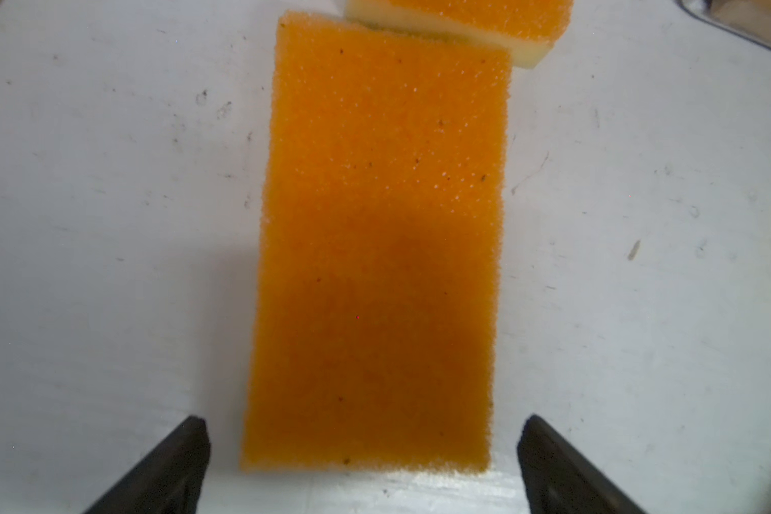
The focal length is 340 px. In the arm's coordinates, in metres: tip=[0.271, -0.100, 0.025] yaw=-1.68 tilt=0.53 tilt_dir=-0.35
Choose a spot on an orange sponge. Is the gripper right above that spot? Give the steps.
Orange sponge: pixel (382, 235)
Going straight down, the gripper lands at: (358, 434)
Offset right in the picture ~ 0.007 m
Offset up in the picture ~ 0.051 m
Picture right, in the arm's axes = (cos(yaw), sin(yaw)) = (cos(-1.68), sin(-1.68)) = (-0.109, -0.994)
Picture up, in the arm's axes = (-sin(yaw), cos(yaw)) = (0.994, -0.109)
Move = offset right * picture right + offset up * picture up = 0.007 * (-0.109, -0.994) + 0.051 * (0.994, -0.109) = (0.050, -0.013) m
Goal = tip + move = (0.271, -0.100) + (0.050, -0.013) = (0.321, -0.113) m
Distance to move = sqrt(0.050**2 + (-0.013)**2) = 0.052 m
Lined up (within 0.02 m)? 0.052 >= 0.02, so no
